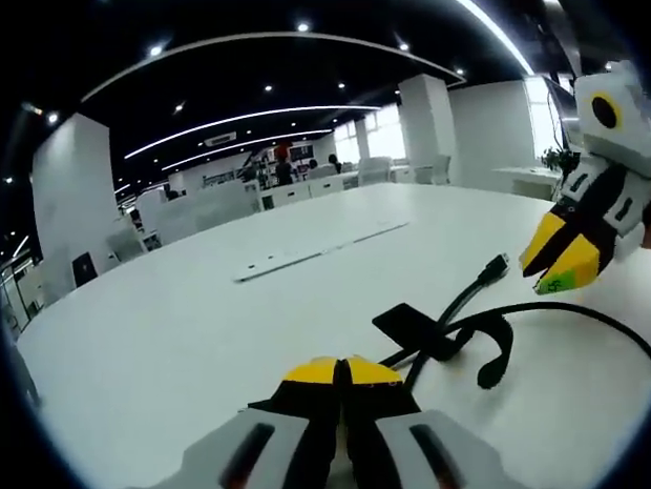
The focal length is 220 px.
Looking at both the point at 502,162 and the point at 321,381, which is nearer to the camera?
the point at 321,381

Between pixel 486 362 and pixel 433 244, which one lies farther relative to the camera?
pixel 433 244

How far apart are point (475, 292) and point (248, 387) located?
7.43 inches

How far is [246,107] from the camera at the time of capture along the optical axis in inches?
152.90

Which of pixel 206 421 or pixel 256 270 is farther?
pixel 256 270

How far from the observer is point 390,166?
2.413 m

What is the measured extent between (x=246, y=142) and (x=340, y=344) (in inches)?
245.77

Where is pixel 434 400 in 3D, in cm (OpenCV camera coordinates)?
(5.5, 8.0, 8.3)

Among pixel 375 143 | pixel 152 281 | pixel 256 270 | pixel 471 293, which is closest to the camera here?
pixel 471 293

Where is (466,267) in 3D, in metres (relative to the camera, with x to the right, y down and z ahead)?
(0.145, 0.023, 0.194)

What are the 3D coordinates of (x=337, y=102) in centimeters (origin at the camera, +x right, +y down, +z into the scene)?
(25.0, -349.6, 466.0)

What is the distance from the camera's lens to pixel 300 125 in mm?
5567

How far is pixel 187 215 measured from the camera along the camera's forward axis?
2.665 feet

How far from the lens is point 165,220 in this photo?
76.1 cm

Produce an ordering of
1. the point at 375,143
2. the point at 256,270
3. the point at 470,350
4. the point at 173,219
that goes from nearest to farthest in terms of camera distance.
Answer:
the point at 470,350
the point at 256,270
the point at 173,219
the point at 375,143

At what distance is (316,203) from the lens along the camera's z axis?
0.742m

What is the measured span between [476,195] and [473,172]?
15.370 feet

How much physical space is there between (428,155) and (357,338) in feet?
13.977

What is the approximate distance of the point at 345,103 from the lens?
4.725 m

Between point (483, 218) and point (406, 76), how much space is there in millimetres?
4693

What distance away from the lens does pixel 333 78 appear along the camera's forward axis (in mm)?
3403

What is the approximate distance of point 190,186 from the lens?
5003 millimetres

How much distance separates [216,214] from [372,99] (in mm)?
5336
